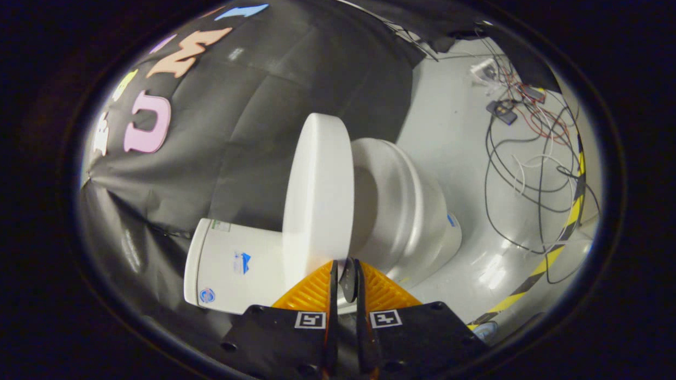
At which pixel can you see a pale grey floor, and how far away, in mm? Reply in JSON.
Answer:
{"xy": [450, 129], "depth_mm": 596}

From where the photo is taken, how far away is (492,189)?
404mm

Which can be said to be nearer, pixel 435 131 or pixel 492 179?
pixel 492 179

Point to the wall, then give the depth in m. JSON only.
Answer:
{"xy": [254, 135], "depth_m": 0.594}

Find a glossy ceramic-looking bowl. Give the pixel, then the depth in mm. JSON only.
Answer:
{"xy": [413, 210], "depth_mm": 204}

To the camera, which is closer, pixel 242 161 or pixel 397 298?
pixel 397 298

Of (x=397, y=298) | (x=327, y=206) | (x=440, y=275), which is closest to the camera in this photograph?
(x=397, y=298)

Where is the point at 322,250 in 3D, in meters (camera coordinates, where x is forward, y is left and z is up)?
(0.140, 0.014, -0.058)

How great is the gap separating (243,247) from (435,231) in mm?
507

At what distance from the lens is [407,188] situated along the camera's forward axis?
0.210m

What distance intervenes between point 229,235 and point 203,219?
0.394ft

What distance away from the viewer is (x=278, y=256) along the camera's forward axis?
492mm

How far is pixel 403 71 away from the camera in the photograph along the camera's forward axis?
674mm

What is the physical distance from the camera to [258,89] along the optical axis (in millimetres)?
509

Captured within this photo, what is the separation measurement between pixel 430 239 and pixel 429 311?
0.182 meters

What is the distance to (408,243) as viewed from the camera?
19.9cm

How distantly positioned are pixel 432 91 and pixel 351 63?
18.48 inches

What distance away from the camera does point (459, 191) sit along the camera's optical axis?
1.687 ft

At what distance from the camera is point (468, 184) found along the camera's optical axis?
48.8 centimetres

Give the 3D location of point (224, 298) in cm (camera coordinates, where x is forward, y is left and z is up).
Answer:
(29.4, 29.0, -30.5)

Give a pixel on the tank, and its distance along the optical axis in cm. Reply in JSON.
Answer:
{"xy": [233, 267], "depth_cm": 38.9}
